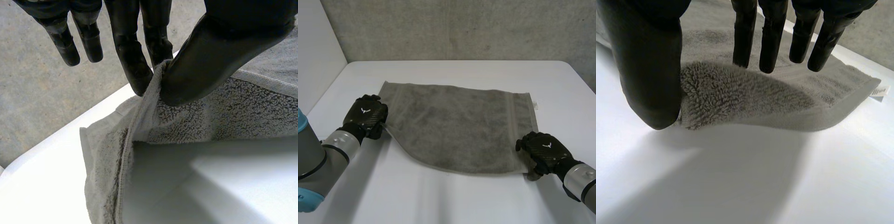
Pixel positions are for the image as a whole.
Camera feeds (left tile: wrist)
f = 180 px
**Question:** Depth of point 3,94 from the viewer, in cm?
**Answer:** about 55.3 cm

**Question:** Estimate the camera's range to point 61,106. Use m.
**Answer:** about 0.628 m

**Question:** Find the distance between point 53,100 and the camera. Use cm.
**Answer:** about 61.3 cm

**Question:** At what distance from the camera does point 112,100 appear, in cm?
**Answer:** about 61.2 cm

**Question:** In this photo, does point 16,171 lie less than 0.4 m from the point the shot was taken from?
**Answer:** no

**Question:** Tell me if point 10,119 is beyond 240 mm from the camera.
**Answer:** yes

